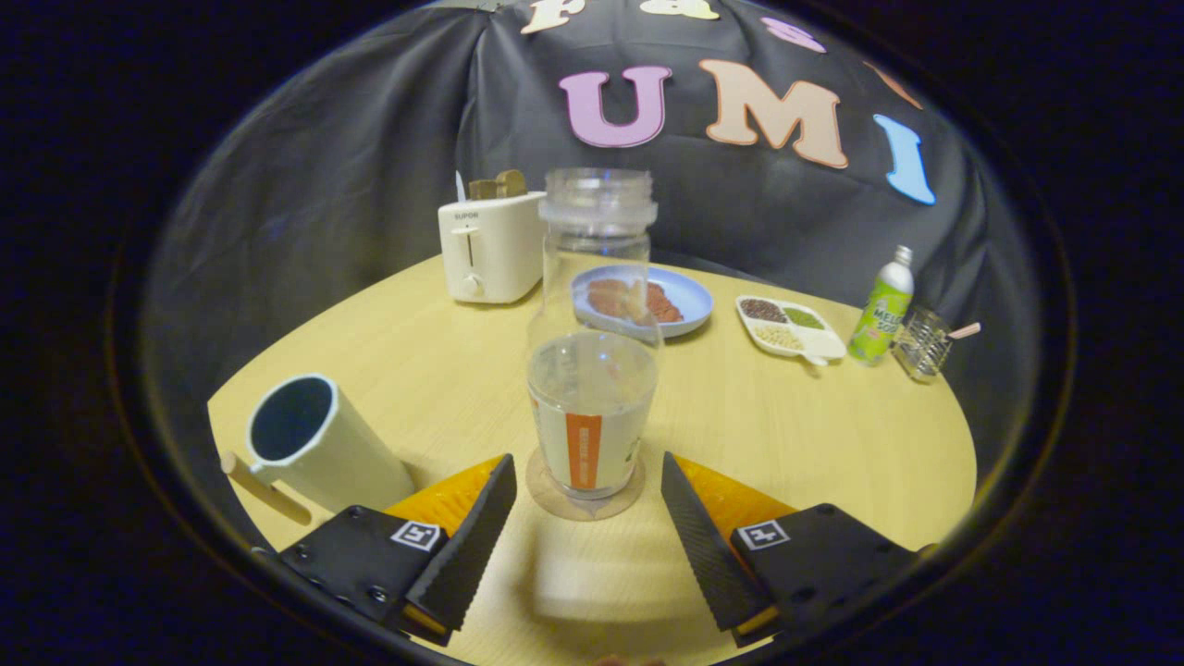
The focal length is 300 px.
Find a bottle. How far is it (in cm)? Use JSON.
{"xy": [594, 334], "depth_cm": 10.6}
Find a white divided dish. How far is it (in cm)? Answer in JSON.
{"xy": [824, 348], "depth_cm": 32.6}
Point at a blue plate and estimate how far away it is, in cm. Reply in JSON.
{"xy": [688, 294], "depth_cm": 43.7}
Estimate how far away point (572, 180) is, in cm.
8.5
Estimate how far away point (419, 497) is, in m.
0.088
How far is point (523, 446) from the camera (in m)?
0.223
